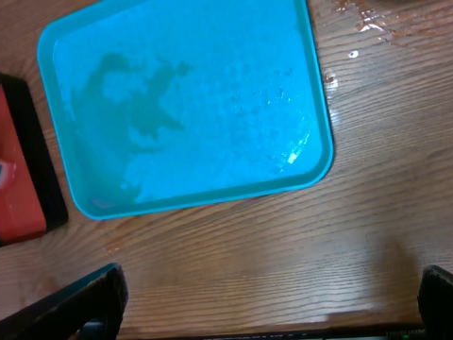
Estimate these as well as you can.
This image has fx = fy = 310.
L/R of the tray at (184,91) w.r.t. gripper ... left
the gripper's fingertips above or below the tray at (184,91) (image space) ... below
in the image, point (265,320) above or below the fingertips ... below
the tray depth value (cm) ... 41.6
